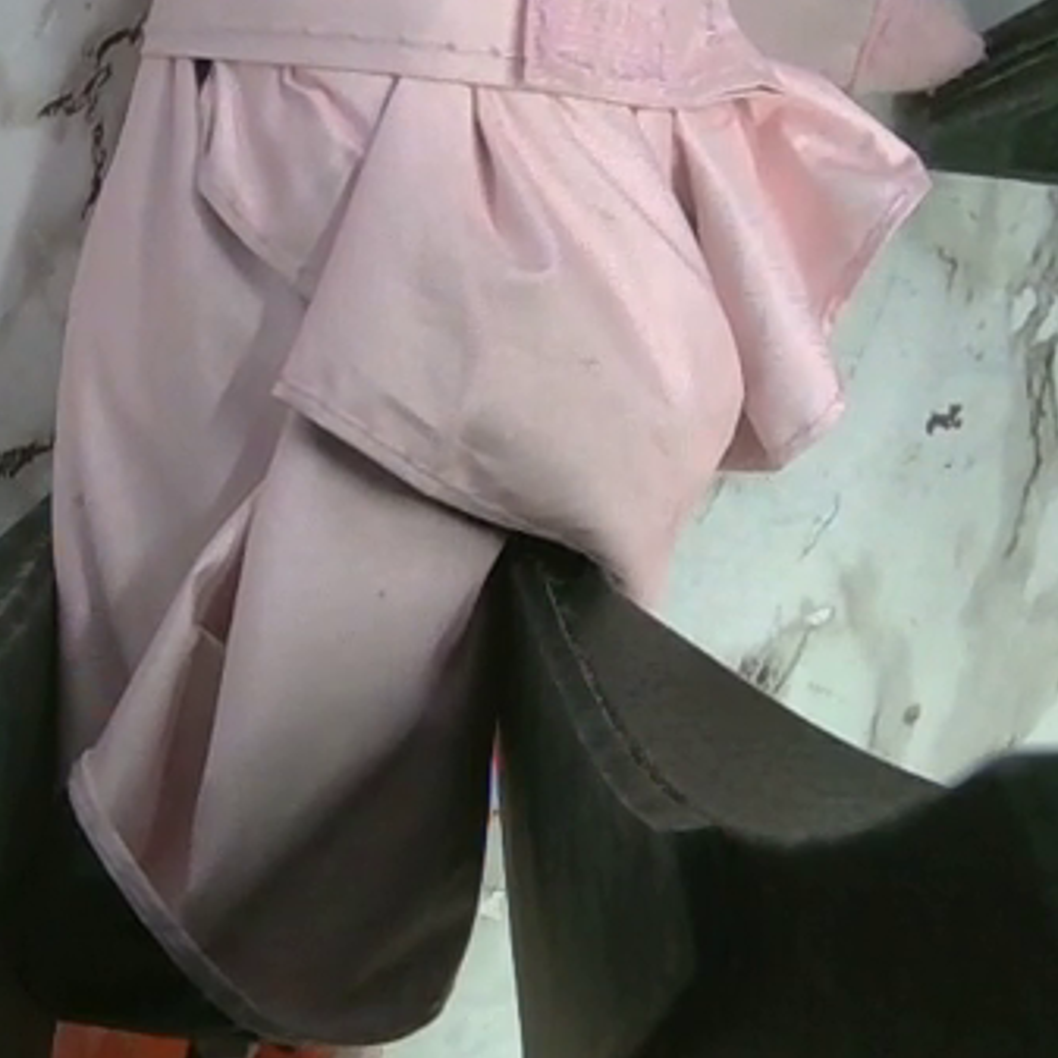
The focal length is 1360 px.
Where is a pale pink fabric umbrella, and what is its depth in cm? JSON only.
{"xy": [494, 221], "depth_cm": 9.5}
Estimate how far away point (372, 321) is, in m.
0.094
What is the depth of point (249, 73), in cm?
9.6
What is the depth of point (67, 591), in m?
0.119
